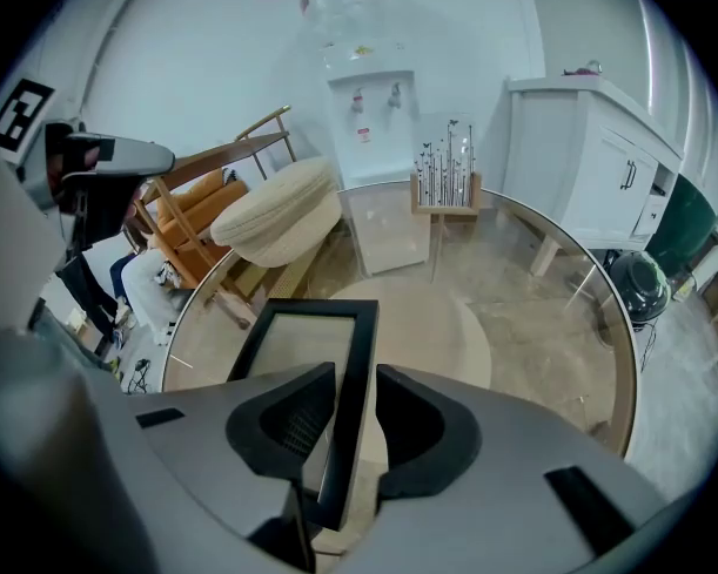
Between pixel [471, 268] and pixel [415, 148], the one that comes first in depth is pixel [415, 148].
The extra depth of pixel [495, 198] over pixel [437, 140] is 77 mm.
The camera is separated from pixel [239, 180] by 970 mm.
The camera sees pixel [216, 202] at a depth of 801 mm.
